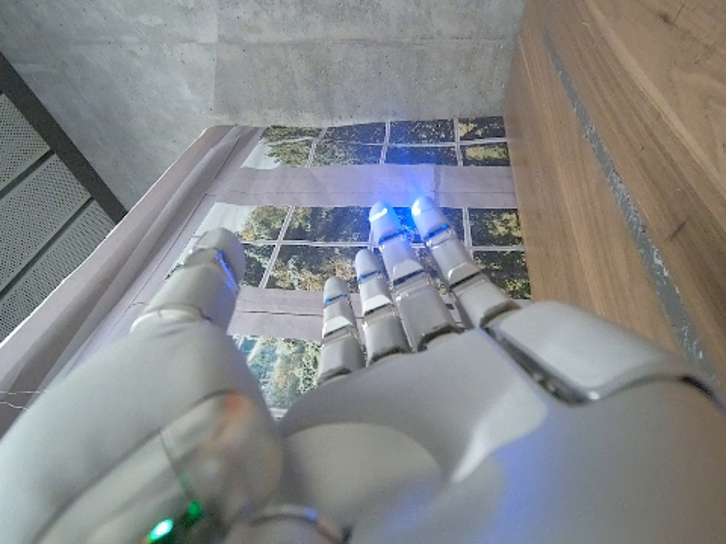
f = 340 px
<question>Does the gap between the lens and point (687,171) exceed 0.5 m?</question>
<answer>No</answer>
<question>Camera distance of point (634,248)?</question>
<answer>It's roughly 0.304 m from the lens.</answer>
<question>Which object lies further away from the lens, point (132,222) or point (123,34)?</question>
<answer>It's point (123,34).</answer>
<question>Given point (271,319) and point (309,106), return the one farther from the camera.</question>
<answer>The more distant is point (309,106).</answer>
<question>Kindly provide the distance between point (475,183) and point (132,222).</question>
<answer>~0.783 m</answer>
